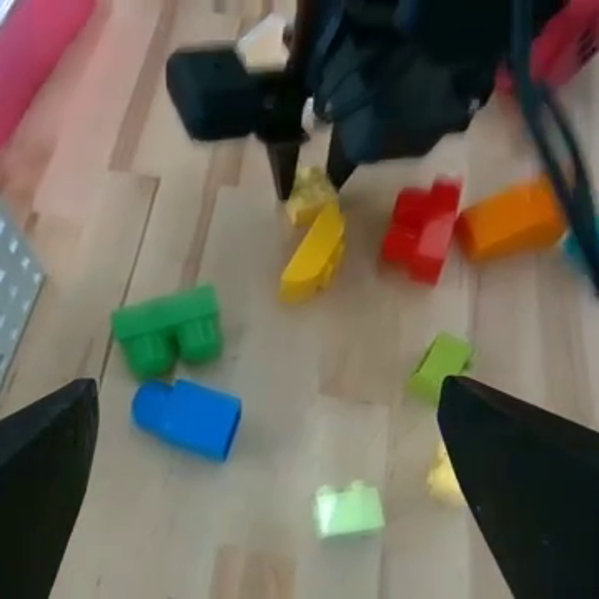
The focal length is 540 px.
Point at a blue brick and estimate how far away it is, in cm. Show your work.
Position in the image: (188, 413)
Edge pixels: (134, 398), (235, 431)
Size in the image = √((235 − 134)² + (431 − 398)²) = 106 px
Real size ≈ 6.0 cm
Distance from the camera = focal length × real size ÷ size in the image = 540 × 6.0 ÷ 106 = 30.6 cm
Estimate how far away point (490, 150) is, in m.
0.402
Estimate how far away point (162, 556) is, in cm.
29.1
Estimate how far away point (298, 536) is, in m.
0.293
